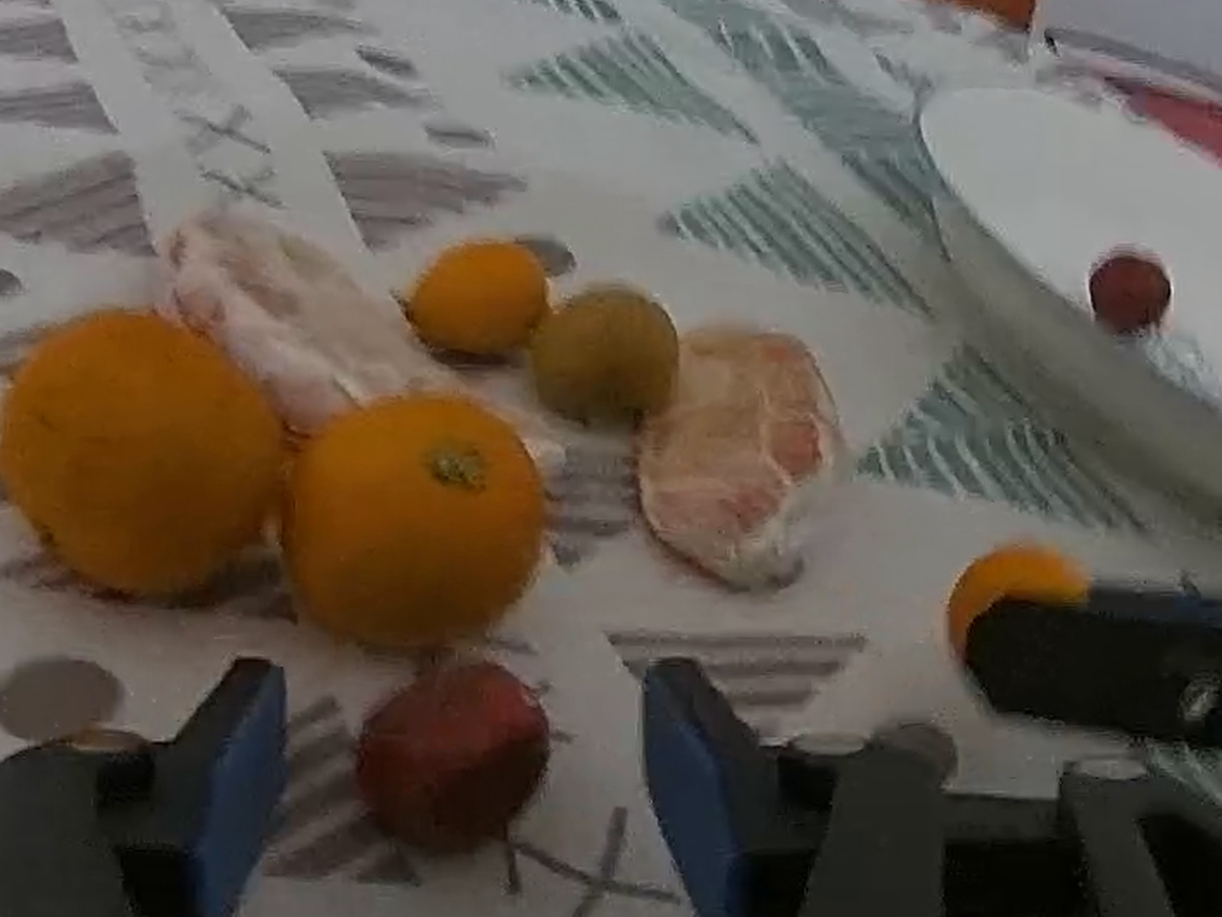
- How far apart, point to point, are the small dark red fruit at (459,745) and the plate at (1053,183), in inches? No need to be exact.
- approx 12 in
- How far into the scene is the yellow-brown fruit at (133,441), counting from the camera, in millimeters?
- Estimated at 168 mm.
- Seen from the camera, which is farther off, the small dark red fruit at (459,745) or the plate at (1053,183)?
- I'd go with the plate.
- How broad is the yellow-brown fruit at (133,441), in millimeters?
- Close to 41 mm.
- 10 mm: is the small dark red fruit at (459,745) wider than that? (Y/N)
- Y
